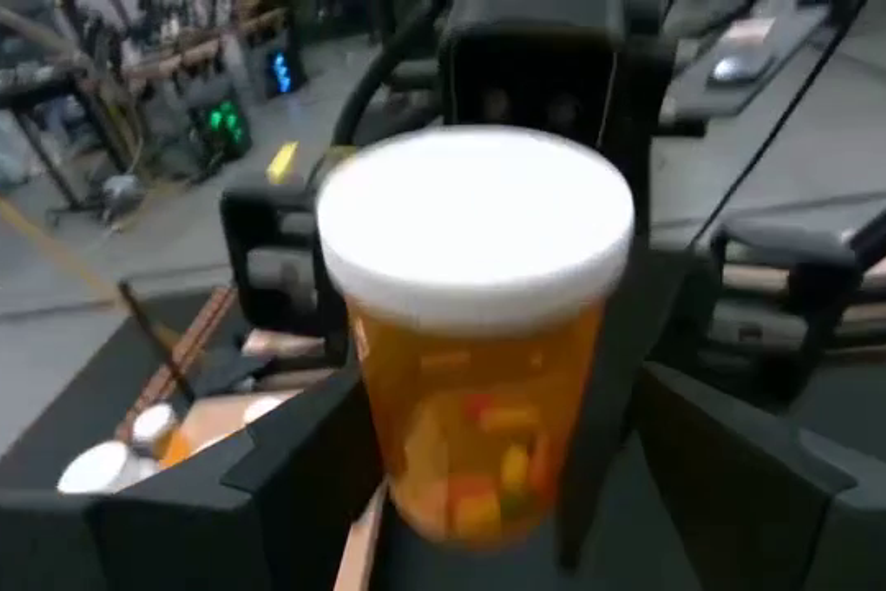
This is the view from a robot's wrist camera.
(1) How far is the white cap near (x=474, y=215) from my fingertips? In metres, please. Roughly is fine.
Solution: 0.05 m.
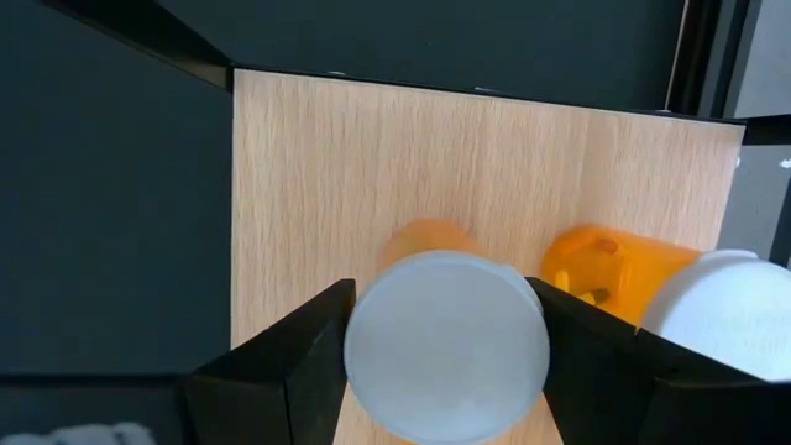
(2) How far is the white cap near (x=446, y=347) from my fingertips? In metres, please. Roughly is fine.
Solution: 0.03 m.
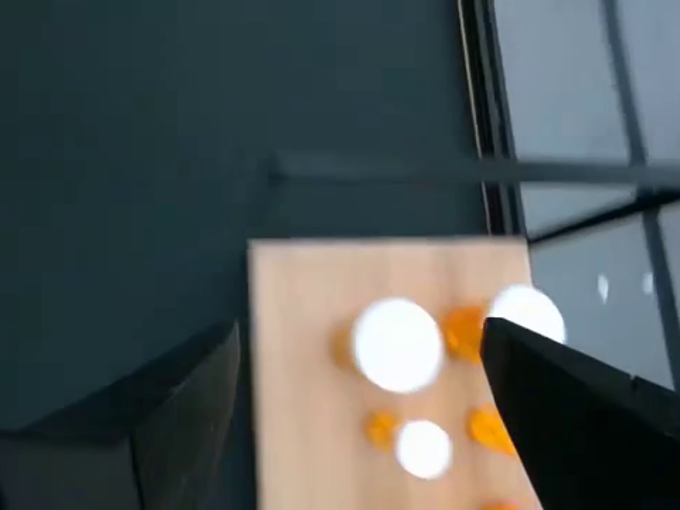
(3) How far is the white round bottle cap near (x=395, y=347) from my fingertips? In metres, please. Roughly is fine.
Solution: 0.12 m.
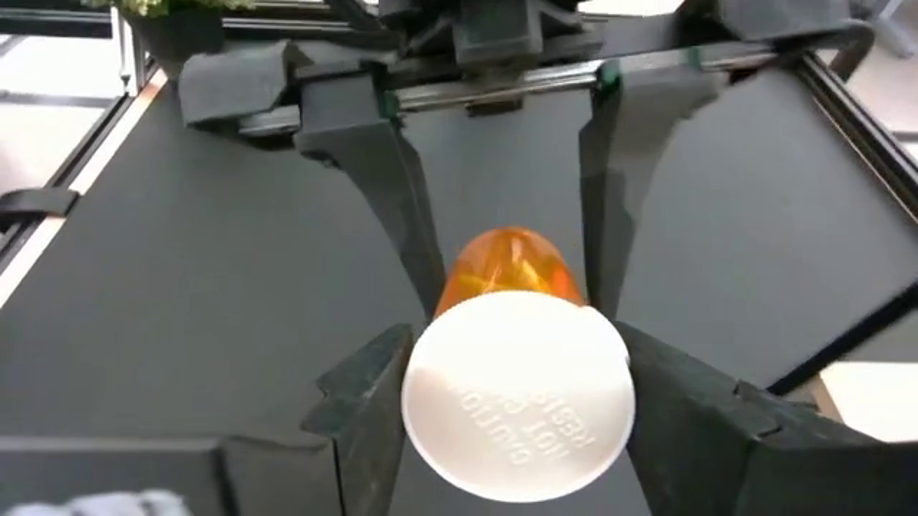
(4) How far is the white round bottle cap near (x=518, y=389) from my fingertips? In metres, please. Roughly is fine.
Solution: 0.03 m.
